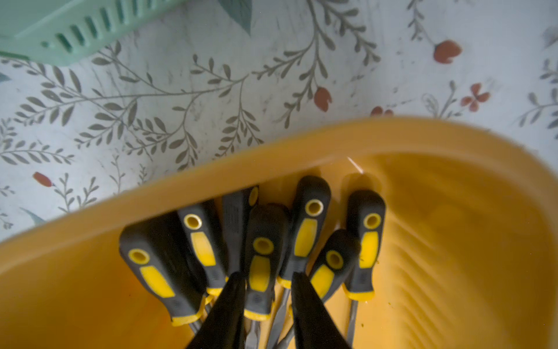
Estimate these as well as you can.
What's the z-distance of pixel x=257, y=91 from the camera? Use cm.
Estimated at 9.4 centimeters.
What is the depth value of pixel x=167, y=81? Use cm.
It's roughly 9.3 centimeters from the lens.
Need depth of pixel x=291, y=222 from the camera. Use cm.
I'd estimate 9.9 centimeters.
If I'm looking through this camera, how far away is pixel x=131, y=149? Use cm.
Close to 10.3 centimeters.
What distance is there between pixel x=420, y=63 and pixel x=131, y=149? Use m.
About 0.148 meters apart.
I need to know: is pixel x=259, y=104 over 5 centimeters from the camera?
Yep
